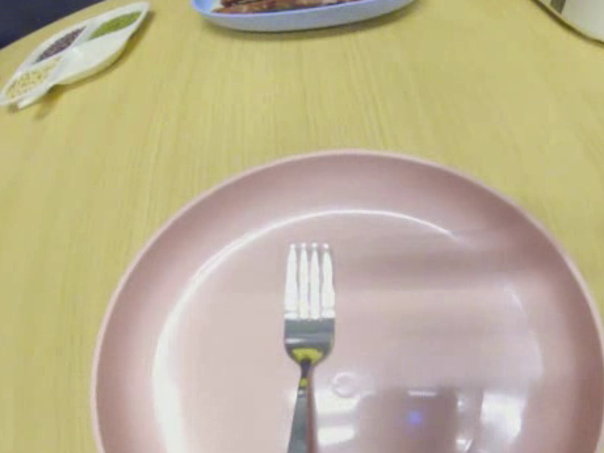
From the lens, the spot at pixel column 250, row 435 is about 143 mm away.
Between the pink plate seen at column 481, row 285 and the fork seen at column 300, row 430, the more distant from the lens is the pink plate.
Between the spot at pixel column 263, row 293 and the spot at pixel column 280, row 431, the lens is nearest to the spot at pixel column 280, row 431.
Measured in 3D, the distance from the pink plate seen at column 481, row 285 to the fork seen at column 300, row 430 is 98 mm.
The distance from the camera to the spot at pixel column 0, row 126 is 321 mm.
